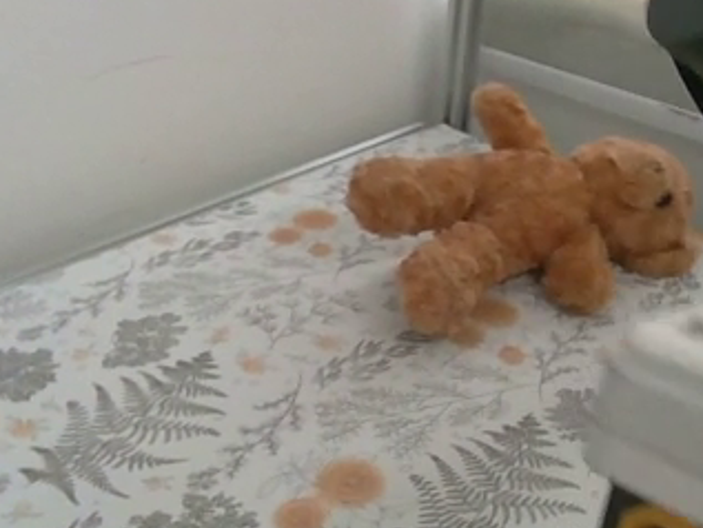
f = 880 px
**Question:** Find the distance between the point at (x=182, y=58) and the camera.
(A) 1.129 metres
(B) 0.803 metres
(C) 0.571 metres
**Answer:** B

**Question:** What's the z-distance of the point at (x=677, y=5) from the camera?
(A) 0.405 metres
(B) 0.208 metres
(C) 0.788 metres
**Answer:** B

**Question:** From the camera's viewpoint, is the point at (x=591, y=191) closer in than the point at (x=475, y=72)?
(A) Yes
(B) No
**Answer:** A

**Question:** What margin of depth does the point at (x=375, y=100) have over the point at (x=178, y=207)?
(A) 0.091 metres
(B) 0.137 metres
**Answer:** B

**Question:** The point at (x=147, y=389) is how far from the camera?
(A) 2.119 metres
(B) 0.590 metres
(C) 0.311 metres
(D) 1.118 metres
**Answer:** B

